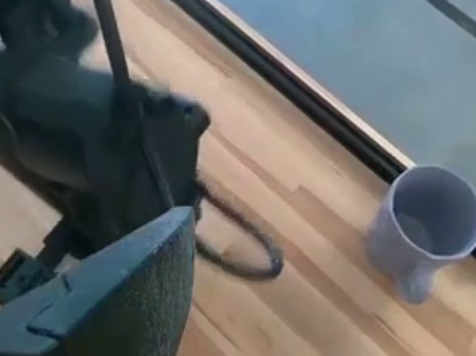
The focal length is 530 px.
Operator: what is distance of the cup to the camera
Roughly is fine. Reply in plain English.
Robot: 50 cm, roughly.
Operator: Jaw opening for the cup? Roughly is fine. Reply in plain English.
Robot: My estimate is 11 cm.
